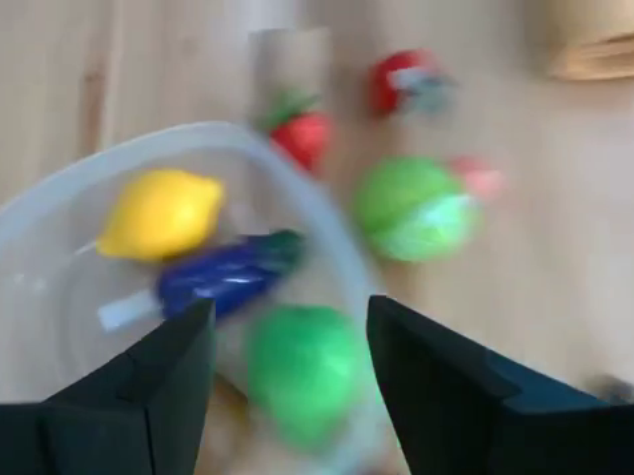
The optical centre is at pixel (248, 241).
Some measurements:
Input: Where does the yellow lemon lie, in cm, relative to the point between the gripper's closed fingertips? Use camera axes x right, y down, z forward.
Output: -5.1, -2.8, 7.9
